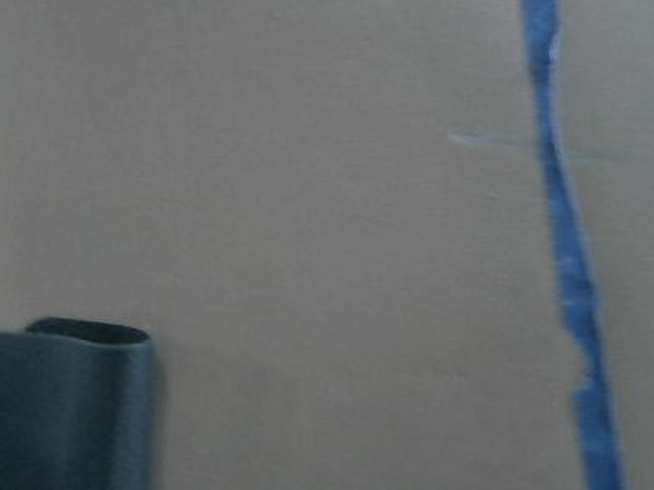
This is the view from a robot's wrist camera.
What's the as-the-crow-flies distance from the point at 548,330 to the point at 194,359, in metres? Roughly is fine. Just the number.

0.10

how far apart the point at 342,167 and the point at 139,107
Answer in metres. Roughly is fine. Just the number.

0.06

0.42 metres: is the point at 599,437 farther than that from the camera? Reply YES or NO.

NO

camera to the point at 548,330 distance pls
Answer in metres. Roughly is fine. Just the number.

0.21

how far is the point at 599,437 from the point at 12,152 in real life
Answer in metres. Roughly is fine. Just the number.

0.19

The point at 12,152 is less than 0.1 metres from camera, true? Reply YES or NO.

NO

